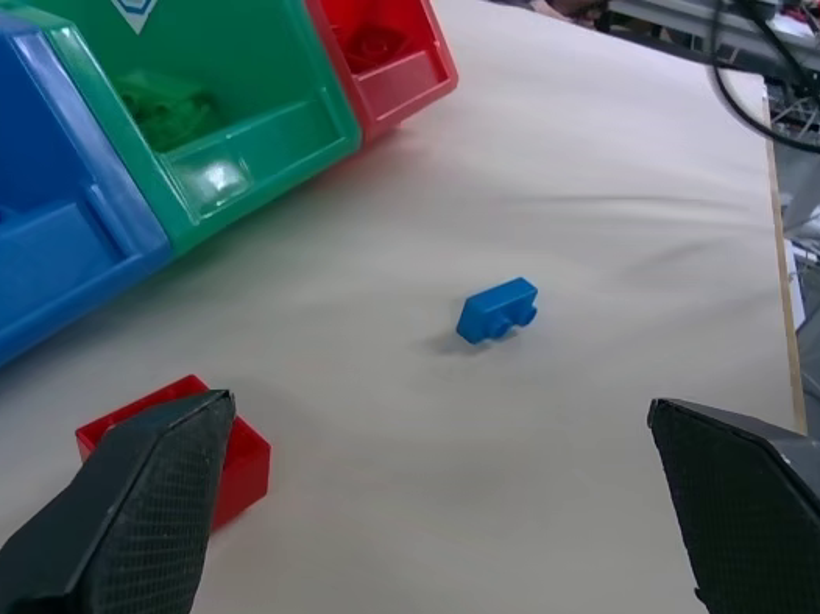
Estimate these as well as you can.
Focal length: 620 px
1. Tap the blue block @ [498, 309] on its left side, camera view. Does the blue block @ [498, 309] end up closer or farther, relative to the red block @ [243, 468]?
farther
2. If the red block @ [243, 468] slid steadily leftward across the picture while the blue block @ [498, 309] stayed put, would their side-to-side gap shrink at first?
no
